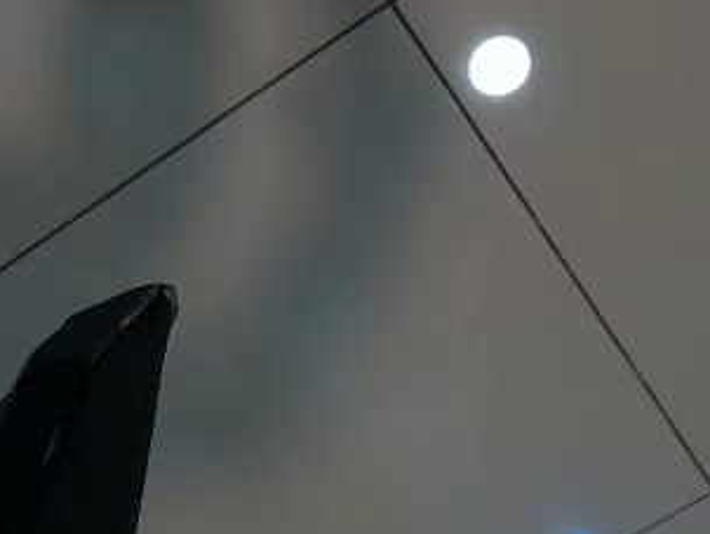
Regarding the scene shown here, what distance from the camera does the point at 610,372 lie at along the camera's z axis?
76.9 centimetres

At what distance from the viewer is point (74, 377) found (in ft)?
0.28

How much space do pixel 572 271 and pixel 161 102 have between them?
0.33 m

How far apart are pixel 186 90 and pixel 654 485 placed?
525mm

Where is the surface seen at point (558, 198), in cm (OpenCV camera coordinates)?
(14.5, -4.9, 67.9)

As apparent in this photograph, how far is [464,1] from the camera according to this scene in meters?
0.60

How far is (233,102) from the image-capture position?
2.018 feet

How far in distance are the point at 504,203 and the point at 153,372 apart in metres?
0.58

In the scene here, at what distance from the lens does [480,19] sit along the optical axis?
605mm

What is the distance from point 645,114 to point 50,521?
2.078ft

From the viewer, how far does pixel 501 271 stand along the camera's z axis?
0.71 metres

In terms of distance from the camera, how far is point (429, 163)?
2.143ft

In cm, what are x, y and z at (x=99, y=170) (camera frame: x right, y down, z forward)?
(-16.8, -6.4, 62.7)

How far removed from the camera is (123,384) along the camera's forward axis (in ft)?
0.31

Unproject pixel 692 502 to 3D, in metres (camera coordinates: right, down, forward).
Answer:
(0.294, 0.203, 0.847)

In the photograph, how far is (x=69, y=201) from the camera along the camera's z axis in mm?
637
